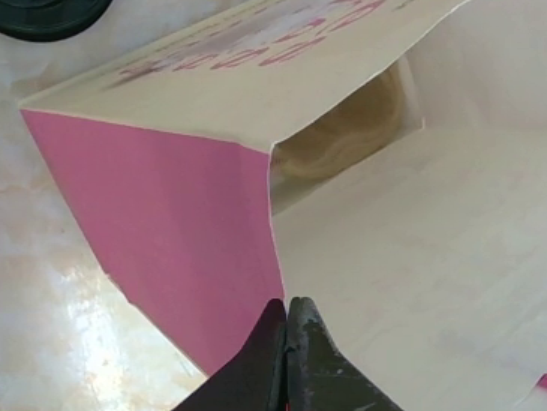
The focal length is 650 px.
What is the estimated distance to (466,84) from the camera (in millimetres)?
360

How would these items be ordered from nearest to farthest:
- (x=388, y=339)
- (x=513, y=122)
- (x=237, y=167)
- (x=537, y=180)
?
(x=237, y=167) < (x=388, y=339) < (x=537, y=180) < (x=513, y=122)

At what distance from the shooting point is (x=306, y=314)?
13.1 cm

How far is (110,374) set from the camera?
404mm

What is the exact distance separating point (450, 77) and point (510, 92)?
0.046 metres

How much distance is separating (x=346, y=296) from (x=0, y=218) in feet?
0.703

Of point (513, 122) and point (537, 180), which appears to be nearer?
point (537, 180)

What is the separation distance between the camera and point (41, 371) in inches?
15.34

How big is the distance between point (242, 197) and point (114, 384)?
0.302 meters

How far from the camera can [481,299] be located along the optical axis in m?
0.255

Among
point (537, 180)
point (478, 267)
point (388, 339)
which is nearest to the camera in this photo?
point (388, 339)

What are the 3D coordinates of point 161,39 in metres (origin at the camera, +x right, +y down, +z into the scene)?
(-0.067, -0.099, 0.393)

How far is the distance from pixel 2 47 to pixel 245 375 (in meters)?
0.335

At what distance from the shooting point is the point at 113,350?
0.404m

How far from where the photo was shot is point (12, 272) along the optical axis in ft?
1.251

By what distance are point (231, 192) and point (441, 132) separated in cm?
28.4

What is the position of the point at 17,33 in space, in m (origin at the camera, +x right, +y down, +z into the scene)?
(-0.137, -0.092, 0.352)

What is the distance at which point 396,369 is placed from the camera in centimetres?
22.9

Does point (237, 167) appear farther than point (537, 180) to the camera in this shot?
No

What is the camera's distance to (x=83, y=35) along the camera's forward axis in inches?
15.30

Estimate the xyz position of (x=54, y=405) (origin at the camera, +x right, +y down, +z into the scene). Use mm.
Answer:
(-134, 122, 394)

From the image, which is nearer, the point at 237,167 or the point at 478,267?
the point at 237,167

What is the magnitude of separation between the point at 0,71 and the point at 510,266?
11.57 inches
